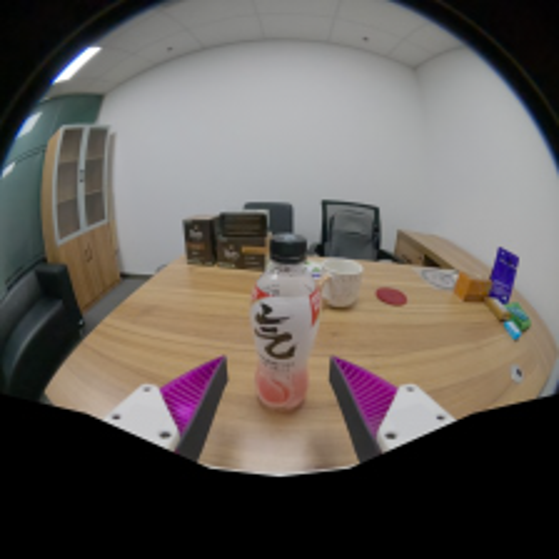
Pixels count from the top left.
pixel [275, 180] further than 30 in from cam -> Yes.
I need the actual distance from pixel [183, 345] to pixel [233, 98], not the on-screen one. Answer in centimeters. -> 192.5
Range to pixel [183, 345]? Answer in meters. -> 0.340
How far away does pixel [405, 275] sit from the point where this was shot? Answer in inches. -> 25.3
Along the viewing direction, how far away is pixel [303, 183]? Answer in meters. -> 1.639
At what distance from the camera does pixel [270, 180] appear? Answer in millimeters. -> 1646
